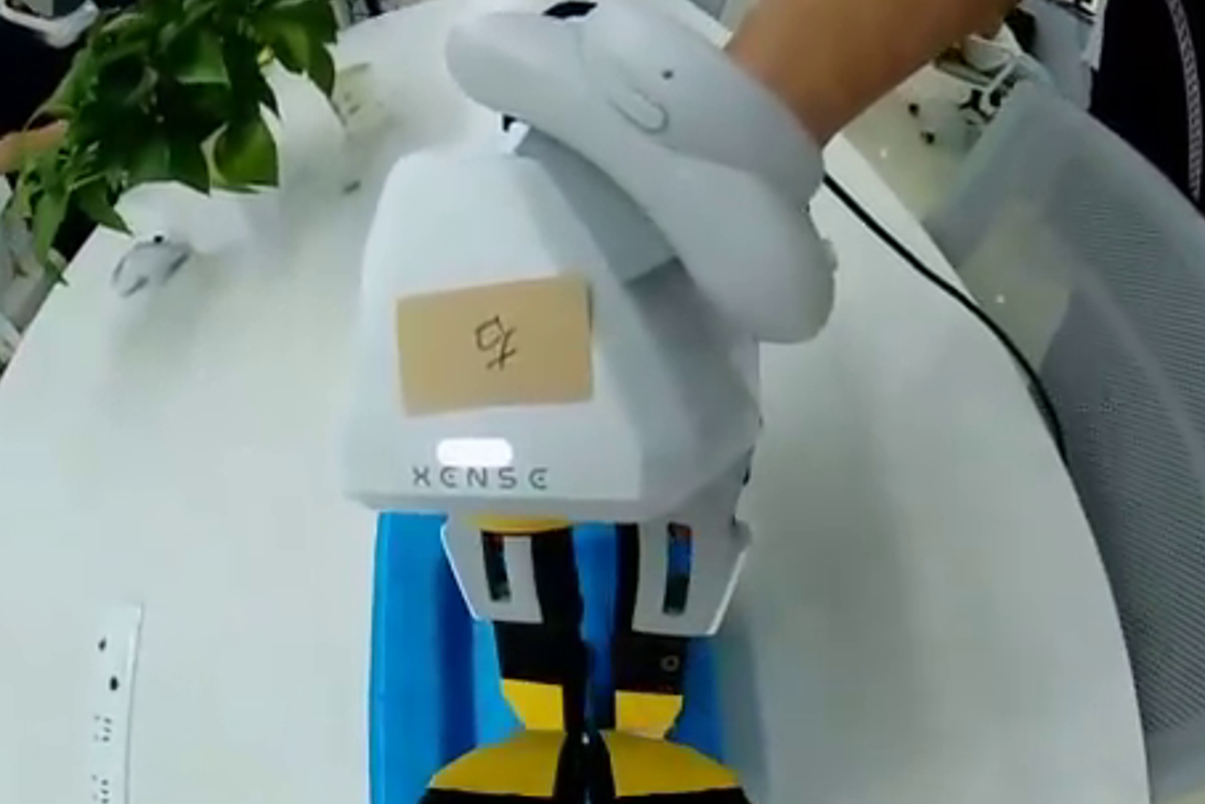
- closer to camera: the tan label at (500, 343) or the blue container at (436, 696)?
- Pretty sure it's the tan label.
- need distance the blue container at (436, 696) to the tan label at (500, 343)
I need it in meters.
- The distance is about 0.20 m.
